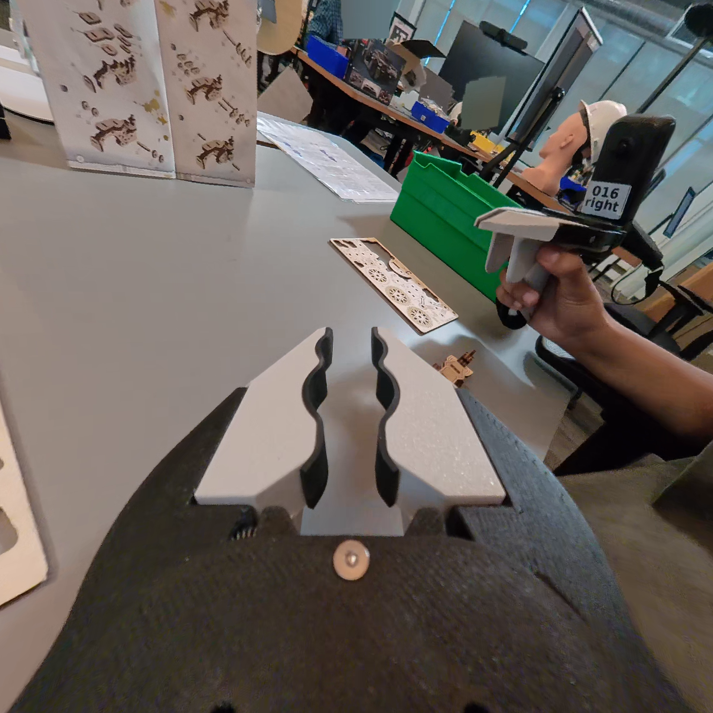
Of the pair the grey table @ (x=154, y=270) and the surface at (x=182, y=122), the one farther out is the surface at (x=182, y=122).
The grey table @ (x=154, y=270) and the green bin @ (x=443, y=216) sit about 15.7 inches from each other.
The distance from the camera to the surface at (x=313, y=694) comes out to 1.5 inches.
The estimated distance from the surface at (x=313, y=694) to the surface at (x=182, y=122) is 16.1 inches.
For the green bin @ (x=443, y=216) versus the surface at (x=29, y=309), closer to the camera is the surface at (x=29, y=309).
